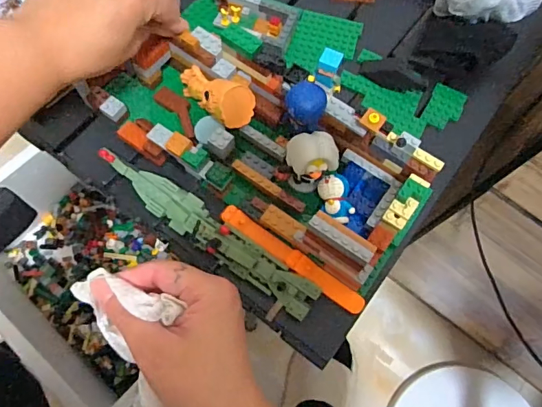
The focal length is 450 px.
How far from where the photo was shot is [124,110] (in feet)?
1.311

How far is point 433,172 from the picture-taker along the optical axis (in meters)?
0.349

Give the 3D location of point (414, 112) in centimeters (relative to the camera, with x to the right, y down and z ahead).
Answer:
(13.7, -8.7, 42.6)

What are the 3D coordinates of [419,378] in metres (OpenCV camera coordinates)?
(0.264, 0.312, 0.794)

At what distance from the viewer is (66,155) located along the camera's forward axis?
0.405 metres

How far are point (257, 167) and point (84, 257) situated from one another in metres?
0.558

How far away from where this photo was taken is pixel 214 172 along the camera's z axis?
36.2 centimetres

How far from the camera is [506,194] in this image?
0.435 meters

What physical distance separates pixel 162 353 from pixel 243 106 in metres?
0.216

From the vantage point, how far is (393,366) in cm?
84.2

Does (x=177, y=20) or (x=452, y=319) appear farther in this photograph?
(x=452, y=319)

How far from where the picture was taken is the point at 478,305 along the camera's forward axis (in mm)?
676

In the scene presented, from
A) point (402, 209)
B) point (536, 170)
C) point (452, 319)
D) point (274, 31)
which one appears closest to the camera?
point (402, 209)

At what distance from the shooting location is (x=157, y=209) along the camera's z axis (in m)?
0.375

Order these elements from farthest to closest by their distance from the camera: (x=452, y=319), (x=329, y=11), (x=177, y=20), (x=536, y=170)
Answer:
(x=452, y=319) → (x=329, y=11) → (x=536, y=170) → (x=177, y=20)

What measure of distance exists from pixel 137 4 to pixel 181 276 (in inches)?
7.11

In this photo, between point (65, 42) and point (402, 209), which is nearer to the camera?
point (65, 42)

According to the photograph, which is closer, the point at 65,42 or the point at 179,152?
the point at 65,42

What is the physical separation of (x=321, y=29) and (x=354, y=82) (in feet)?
0.229

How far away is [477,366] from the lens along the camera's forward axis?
801 mm

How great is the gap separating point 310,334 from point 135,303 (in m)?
0.147

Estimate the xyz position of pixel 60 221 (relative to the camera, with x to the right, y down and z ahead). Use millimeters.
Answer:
(-394, 33, 835)

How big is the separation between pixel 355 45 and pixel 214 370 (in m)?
0.342
